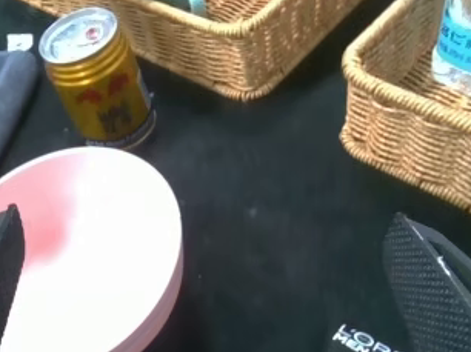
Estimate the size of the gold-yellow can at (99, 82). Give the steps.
True size ≈ 10.8 cm
Endpoints: (66, 15), (132, 147)
Size in pixels = √((132 − 66)² + (147 − 15)²) = 148 px
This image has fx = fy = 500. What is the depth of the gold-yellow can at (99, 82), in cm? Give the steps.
Distance from the camera = focal length × true size / size in pixels = 500 × 10.8 / 148 = 36.5 cm
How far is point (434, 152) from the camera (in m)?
0.292
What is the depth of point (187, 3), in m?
0.393
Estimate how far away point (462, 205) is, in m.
0.306
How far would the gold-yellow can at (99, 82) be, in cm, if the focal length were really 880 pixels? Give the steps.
Distance from the camera = focal length × true size / size in pixels = 880 × 10.8 / 148 = 64.2 cm
